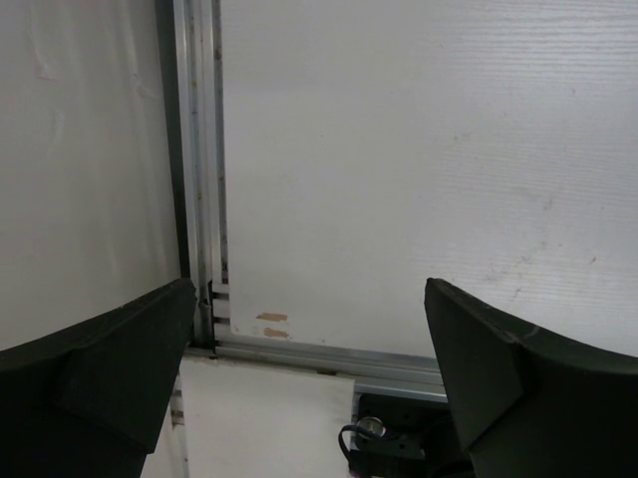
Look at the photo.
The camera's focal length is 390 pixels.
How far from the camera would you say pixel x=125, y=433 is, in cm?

10.0 cm

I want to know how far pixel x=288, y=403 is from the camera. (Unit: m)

0.420 m

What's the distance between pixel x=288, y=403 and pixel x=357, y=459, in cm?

10.1 cm

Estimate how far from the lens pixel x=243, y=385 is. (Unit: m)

0.422 m

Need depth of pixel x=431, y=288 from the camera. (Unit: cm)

14.4 cm

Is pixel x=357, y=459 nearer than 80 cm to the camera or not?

yes

